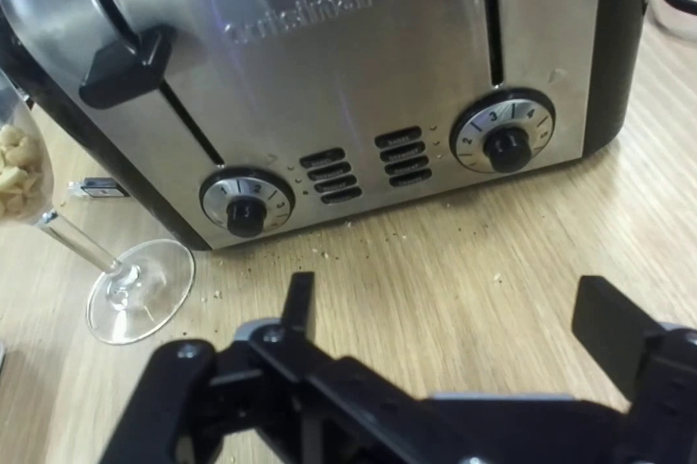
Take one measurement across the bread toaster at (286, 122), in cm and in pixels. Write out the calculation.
Real size ≈ 27.3 cm
Opposite edges: (56, 122), (623, 122)
Size in pixels = 623 - 56 = 567 px
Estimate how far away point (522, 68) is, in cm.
20.7
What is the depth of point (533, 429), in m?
0.088
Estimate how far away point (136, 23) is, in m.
0.175
